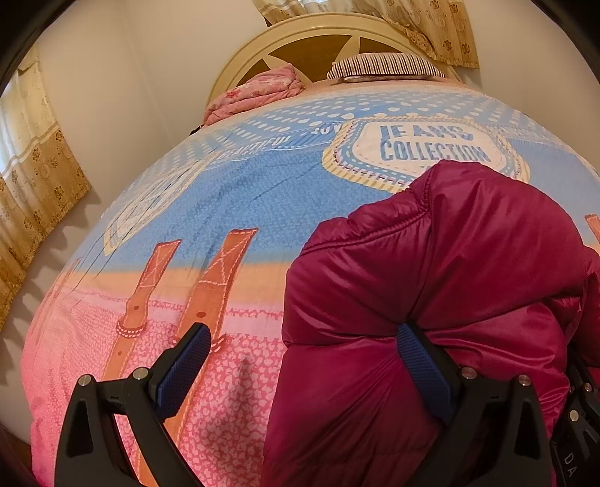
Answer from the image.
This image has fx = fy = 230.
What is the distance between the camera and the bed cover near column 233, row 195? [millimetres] 296 mm
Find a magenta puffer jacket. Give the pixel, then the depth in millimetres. column 443, row 262, 80 mm
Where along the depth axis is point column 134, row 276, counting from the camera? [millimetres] 244 mm
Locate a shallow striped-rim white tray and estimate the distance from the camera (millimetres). Not visible
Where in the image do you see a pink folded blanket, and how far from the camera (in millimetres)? column 255, row 94, 965 mm
